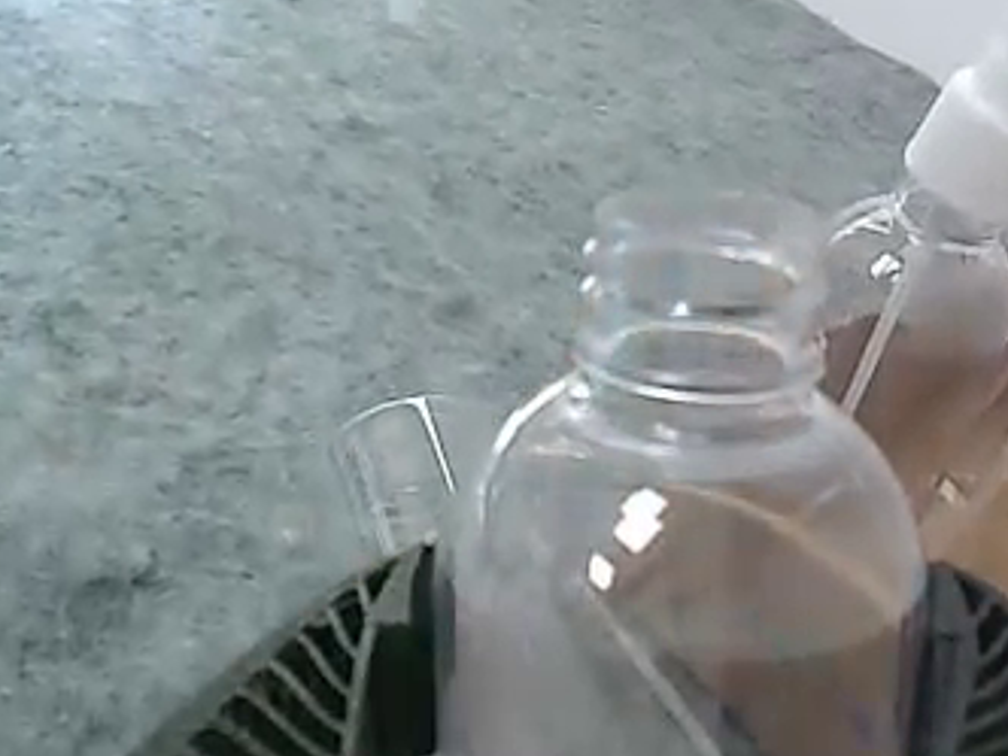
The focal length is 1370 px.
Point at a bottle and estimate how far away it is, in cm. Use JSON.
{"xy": [690, 563], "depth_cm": 11.2}
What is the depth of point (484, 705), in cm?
11.9
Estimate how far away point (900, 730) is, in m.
0.12
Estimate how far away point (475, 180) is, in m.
0.40
